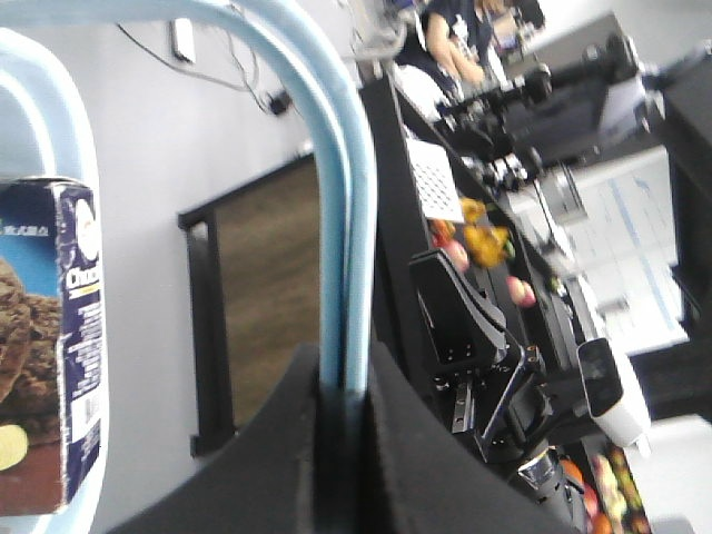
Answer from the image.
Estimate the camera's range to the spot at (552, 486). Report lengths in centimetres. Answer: Roughly 34.1 cm.
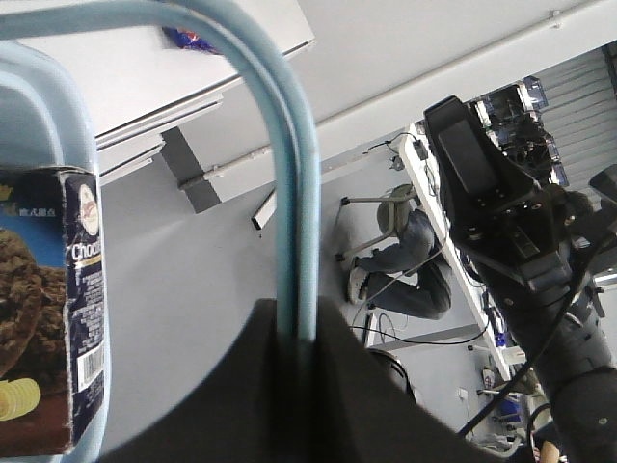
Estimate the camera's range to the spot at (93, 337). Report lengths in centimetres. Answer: Roughly 24.4 cm.
